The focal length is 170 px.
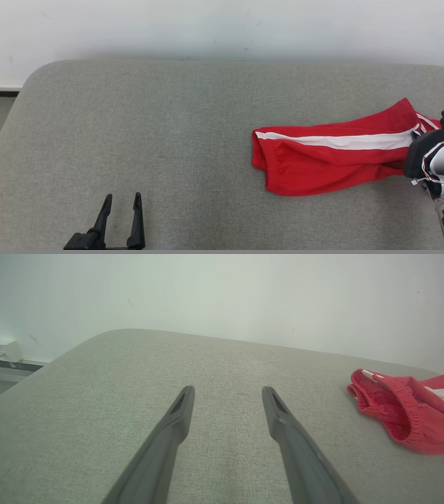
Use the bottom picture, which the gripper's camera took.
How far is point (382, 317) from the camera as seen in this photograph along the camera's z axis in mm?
568

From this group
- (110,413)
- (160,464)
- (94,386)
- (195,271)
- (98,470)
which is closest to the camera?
(160,464)

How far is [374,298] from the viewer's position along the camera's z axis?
1.758 feet

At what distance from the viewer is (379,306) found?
1.798ft

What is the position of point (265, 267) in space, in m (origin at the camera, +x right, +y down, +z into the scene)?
(0.135, -0.362, 0.505)

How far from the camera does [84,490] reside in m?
0.14

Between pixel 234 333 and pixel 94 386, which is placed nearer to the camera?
pixel 94 386

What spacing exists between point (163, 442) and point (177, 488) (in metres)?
0.11

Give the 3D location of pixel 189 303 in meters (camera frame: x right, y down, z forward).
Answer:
(-0.110, -0.282, 0.571)

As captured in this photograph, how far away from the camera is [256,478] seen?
0.17m

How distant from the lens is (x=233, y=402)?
9.37 inches

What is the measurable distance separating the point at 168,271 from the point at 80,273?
0.955 feet

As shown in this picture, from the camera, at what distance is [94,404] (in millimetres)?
216

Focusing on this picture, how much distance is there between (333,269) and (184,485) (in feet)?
2.23

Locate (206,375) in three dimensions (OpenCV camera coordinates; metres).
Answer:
(-0.026, -0.018, 0.282)

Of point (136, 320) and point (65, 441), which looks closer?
point (65, 441)

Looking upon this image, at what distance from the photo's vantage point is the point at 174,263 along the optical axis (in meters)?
0.51

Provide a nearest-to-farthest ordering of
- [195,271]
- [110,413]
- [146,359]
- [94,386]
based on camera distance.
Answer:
1. [110,413]
2. [94,386]
3. [146,359]
4. [195,271]

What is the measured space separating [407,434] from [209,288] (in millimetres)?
586

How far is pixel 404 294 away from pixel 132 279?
0.90 m

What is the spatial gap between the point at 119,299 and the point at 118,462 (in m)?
0.60

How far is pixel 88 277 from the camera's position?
0.53 metres

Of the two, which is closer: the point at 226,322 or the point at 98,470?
the point at 98,470
